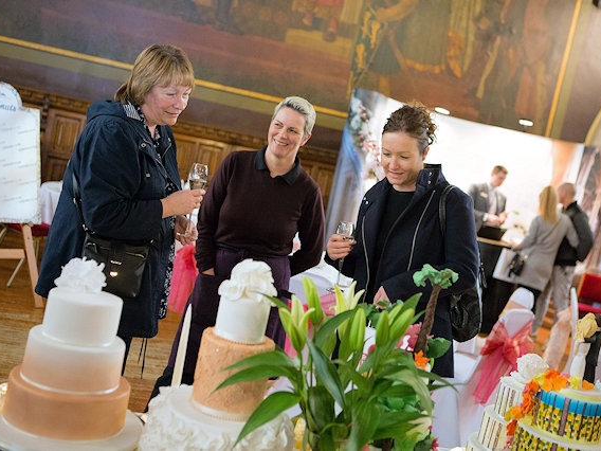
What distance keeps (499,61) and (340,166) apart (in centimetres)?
367

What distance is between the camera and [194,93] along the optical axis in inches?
417

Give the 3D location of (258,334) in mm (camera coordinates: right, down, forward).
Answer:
(-71, 184, 1331)

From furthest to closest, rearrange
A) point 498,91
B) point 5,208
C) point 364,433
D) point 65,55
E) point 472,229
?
point 498,91, point 65,55, point 5,208, point 472,229, point 364,433

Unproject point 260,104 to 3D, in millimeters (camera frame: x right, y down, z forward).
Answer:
(-553, -1688, 10916)

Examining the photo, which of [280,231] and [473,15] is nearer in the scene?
[280,231]

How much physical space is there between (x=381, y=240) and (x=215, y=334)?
1.53 m

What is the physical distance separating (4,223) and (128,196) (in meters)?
4.24

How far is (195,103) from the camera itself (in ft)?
35.0

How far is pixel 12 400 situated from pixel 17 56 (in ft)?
30.9

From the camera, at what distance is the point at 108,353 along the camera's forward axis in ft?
4.42

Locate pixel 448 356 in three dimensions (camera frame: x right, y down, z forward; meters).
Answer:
(0.52, 0.46, 2.73)

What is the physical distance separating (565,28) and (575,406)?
11.8 metres

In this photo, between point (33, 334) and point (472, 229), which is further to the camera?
point (472, 229)

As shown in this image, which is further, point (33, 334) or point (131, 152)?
point (131, 152)

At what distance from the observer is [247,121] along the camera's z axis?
10.9 m

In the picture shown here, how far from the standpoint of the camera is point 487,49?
11943mm

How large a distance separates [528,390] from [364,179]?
8252mm

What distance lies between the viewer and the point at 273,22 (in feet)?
35.8

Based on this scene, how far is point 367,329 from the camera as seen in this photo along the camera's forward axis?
1.67 metres

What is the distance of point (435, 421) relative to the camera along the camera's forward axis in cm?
335

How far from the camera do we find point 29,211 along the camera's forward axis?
617 cm

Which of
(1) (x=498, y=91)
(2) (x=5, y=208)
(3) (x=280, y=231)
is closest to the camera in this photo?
(3) (x=280, y=231)
